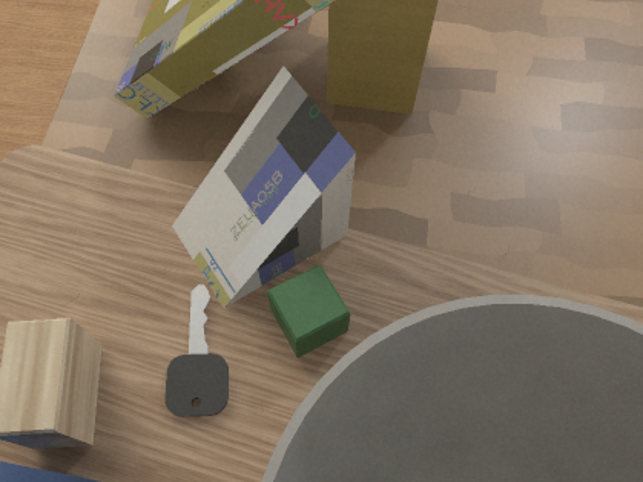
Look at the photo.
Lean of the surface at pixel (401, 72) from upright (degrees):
0°
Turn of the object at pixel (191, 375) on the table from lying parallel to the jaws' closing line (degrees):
88°
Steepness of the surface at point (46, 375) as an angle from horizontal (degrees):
0°
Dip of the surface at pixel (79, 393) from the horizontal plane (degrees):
90°
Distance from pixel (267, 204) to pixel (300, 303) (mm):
43 millimetres
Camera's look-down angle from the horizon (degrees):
63°
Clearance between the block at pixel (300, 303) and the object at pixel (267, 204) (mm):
13 millimetres
